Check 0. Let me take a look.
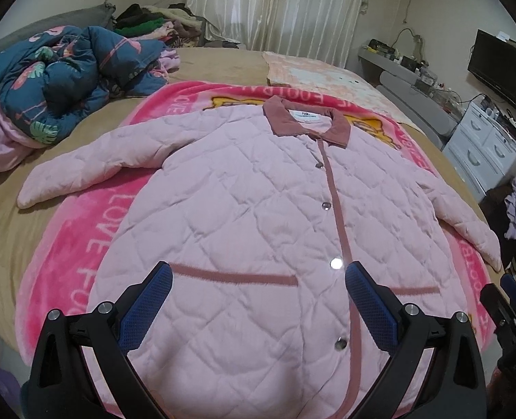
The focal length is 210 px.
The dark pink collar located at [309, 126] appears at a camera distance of 46.7 centimetres.
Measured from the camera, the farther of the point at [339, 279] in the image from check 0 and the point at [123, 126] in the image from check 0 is the point at [123, 126] in the image from check 0.
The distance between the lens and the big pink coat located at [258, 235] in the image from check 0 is 25.0 centimetres.
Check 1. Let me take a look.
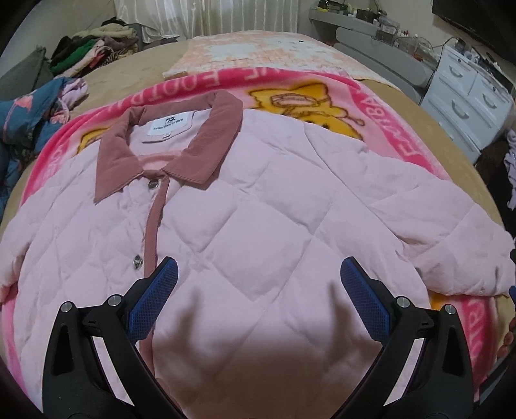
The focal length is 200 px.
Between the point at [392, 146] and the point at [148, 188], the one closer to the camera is the point at [148, 188].
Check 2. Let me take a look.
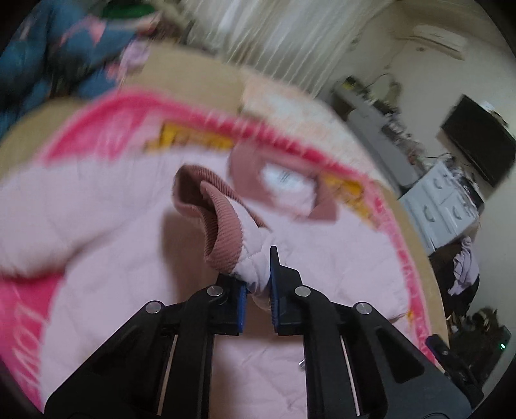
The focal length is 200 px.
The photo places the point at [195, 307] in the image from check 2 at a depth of 6.5 centimetres.
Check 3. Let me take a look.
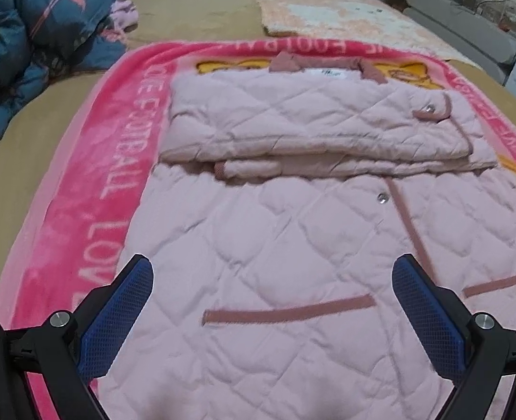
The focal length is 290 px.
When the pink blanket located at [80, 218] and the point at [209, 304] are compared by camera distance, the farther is the pink blanket located at [80, 218].
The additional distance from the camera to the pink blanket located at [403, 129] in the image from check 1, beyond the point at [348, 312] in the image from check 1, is 17.9 centimetres.
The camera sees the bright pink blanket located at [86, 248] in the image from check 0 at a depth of 22.5 centimetres.
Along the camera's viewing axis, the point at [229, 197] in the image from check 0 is 28.9 centimetres out.
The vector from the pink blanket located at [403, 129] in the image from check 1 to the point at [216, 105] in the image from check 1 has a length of 36.4 centimetres.
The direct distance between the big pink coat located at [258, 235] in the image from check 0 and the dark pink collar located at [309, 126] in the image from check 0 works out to 34.0 centimetres.
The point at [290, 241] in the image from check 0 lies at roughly 25.0 centimetres from the camera.
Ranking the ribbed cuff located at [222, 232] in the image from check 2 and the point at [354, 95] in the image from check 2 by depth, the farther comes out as the point at [354, 95] in the image from check 2.
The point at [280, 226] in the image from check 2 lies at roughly 27.6 centimetres from the camera.
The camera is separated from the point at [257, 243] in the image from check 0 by 24.1 centimetres.
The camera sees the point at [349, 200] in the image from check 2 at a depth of 49.7 centimetres.
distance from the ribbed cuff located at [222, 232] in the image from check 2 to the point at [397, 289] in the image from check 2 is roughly 37.2 centimetres
